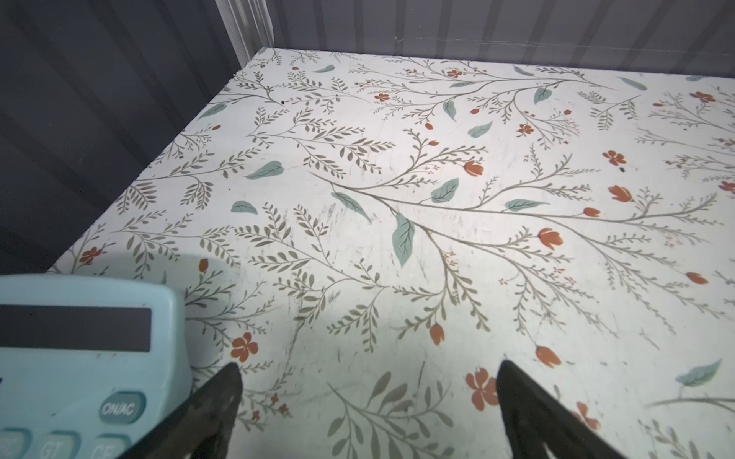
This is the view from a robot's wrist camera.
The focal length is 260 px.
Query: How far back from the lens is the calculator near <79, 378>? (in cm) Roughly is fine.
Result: 11 cm
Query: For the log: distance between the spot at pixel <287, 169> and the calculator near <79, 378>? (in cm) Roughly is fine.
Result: 17 cm
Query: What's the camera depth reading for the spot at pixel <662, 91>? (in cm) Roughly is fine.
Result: 26 cm
